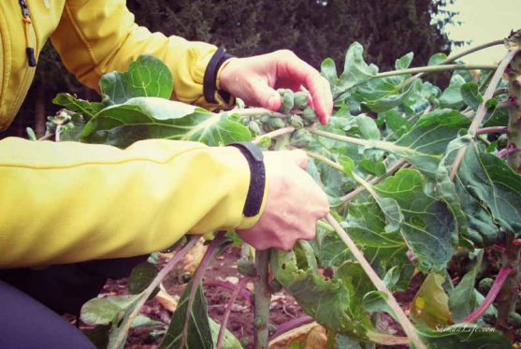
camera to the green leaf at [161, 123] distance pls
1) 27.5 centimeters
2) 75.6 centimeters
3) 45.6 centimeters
2
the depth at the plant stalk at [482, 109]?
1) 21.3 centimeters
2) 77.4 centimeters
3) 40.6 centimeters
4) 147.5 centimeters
2
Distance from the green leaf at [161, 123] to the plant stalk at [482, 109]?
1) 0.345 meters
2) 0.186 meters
1
